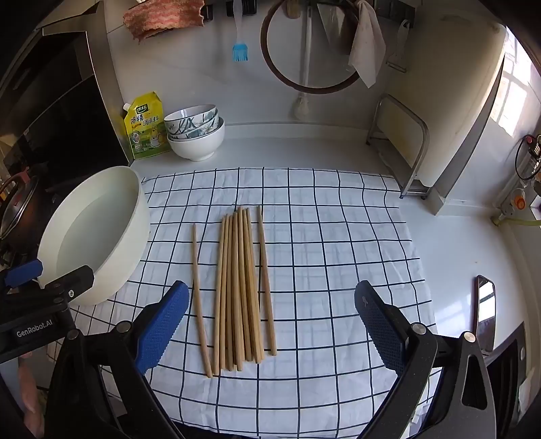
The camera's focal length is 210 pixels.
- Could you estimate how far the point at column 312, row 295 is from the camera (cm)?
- Depth: 26 cm.
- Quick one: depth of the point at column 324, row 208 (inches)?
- The camera is 14 in from the point at column 324, row 208.
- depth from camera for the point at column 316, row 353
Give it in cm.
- I'd say 22 cm.
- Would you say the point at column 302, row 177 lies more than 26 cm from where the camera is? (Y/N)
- Y.
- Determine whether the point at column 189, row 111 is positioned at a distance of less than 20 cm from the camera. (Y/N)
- N.
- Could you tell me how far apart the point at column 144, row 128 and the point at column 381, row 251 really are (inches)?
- Around 24 in.
